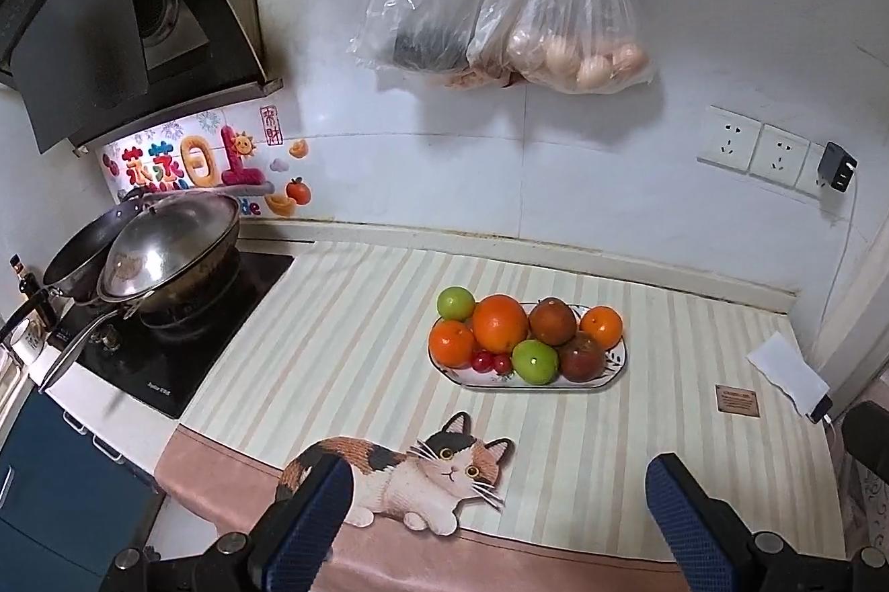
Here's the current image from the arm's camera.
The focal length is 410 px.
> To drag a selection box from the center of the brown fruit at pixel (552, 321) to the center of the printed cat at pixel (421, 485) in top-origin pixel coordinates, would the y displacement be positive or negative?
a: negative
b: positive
b
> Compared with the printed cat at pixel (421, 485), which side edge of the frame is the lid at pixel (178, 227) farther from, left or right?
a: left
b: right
b
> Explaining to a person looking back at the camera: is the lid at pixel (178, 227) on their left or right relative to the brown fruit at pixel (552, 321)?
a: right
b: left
a
